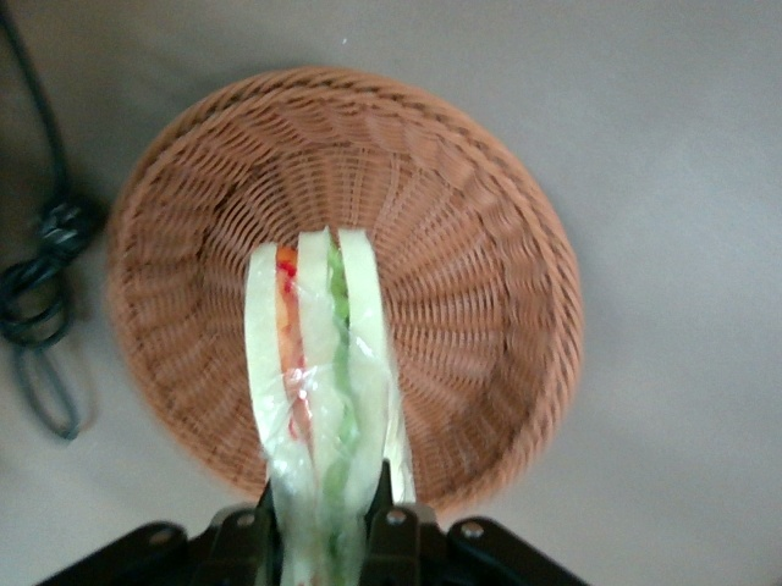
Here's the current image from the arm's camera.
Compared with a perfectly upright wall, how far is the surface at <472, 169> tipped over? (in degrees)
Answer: Approximately 29 deg.
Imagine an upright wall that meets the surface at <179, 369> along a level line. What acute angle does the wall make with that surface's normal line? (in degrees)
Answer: Approximately 52 deg.
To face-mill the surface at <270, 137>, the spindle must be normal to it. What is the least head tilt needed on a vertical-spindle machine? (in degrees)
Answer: Approximately 57 deg.
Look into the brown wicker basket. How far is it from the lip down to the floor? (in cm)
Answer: Approximately 4.0 cm.
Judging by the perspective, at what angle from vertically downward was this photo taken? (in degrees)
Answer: Approximately 21 deg.
